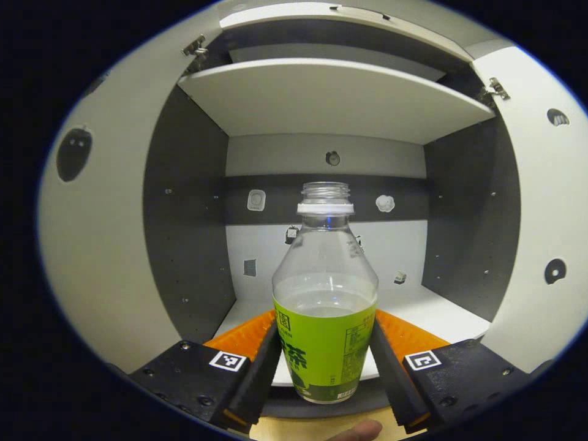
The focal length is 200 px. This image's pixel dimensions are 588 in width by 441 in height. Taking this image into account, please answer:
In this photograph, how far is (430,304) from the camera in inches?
12.09

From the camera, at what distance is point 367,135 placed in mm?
384

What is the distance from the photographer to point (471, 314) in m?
0.21

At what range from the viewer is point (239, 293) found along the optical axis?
0.40 meters

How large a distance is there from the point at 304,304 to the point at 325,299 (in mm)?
11

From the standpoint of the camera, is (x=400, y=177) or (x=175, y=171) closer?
(x=175, y=171)

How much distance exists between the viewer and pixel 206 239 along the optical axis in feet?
0.98

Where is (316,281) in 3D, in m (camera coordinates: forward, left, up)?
(0.091, -0.011, -0.034)

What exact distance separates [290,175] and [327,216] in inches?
12.21

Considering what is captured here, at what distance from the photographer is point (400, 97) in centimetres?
20.4

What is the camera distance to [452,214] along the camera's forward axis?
30.8 centimetres

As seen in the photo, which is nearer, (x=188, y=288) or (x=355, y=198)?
(x=188, y=288)

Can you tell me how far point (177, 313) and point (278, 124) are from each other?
1.270 feet

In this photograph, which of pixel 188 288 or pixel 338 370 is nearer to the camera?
pixel 338 370

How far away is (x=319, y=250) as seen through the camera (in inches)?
3.80

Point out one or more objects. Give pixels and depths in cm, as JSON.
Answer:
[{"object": "cabinet", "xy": [326, 98], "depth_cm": 24.0}]

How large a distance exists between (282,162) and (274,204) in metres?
0.10

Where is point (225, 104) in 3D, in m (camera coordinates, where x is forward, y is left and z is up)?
(0.246, 0.117, 0.205)
